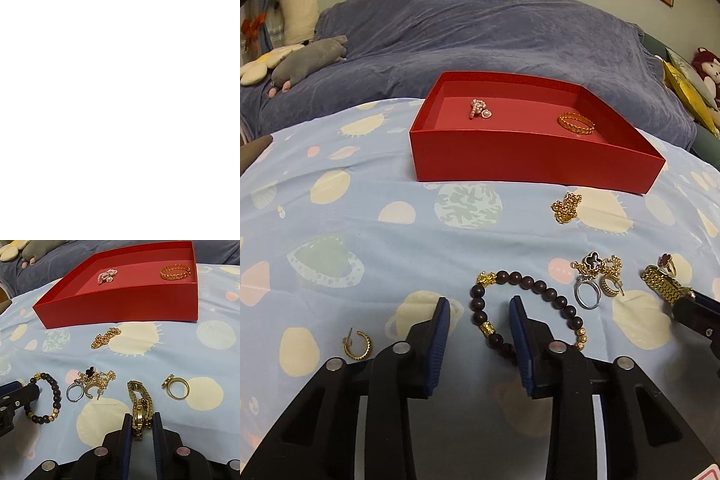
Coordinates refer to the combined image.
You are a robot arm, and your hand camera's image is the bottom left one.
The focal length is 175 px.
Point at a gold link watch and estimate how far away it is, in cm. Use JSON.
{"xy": [141, 412], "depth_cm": 13.3}
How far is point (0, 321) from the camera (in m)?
0.359
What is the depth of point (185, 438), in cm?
12.2
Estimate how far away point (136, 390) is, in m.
0.155
